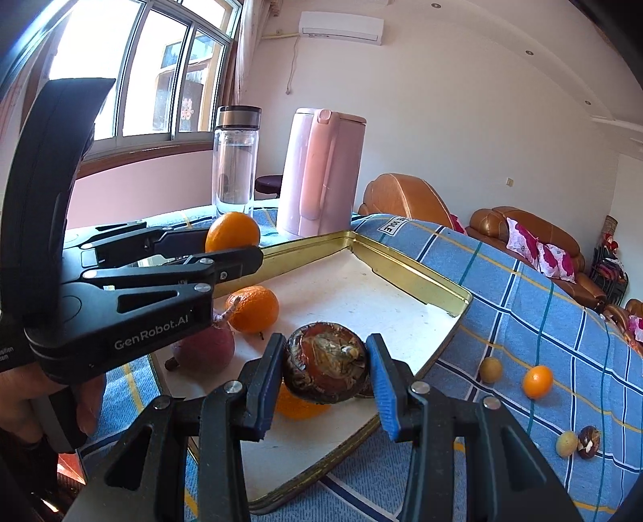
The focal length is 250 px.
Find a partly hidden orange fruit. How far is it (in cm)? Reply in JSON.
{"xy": [233, 229], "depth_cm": 14.9}
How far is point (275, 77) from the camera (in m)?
1.82
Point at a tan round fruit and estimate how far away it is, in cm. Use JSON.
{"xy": [490, 370], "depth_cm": 18.6}
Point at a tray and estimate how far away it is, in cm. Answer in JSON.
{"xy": [345, 278], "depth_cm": 31.5}
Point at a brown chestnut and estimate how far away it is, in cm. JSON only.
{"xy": [324, 357], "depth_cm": 10.0}
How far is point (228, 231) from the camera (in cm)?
14.7
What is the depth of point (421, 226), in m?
0.41
